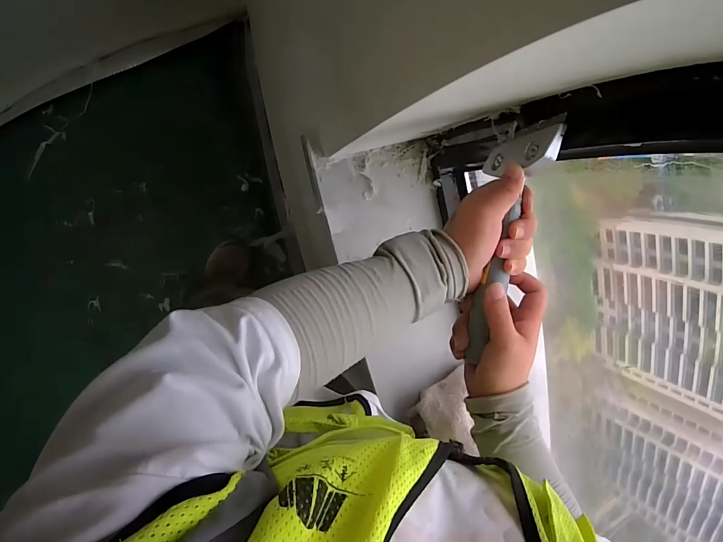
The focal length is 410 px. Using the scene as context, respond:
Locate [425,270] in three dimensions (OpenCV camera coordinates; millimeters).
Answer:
(48, 0, 302)

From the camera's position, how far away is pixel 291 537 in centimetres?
12.8

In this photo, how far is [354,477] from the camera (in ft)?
0.59

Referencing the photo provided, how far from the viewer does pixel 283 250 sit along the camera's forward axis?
1.10 m

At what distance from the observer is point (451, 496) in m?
0.21

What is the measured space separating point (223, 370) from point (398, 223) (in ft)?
1.15

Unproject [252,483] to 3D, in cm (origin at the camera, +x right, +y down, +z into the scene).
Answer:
(-5.1, 9.1, 15.7)

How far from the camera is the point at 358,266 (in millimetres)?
295

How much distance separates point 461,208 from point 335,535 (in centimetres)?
26.0

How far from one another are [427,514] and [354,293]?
0.497 ft

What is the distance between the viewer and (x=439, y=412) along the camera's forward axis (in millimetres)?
489

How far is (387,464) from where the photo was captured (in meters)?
0.20

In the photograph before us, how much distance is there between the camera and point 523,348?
0.31 m

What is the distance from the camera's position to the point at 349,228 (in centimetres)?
50.3

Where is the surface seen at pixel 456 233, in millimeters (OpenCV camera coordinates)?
(74, -30, 312)
